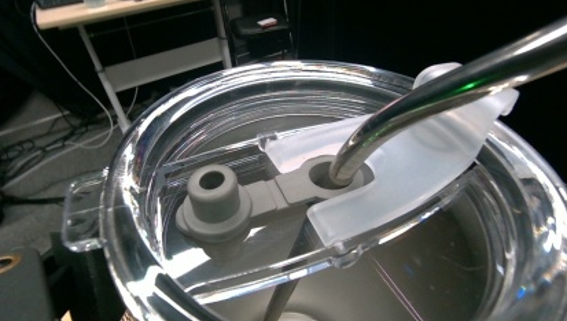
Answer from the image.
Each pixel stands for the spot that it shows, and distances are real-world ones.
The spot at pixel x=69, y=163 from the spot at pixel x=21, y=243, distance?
1.7 feet.
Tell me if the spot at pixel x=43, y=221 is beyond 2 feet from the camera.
Yes.
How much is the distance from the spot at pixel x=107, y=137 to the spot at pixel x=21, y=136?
1.8 feet.
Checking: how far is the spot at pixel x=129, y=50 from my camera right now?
5.5 feet.
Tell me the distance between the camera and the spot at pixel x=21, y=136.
6.1 feet.
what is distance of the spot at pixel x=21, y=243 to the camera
4.1 feet.
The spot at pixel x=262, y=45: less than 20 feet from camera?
Yes.
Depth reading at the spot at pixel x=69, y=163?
5.4 feet.
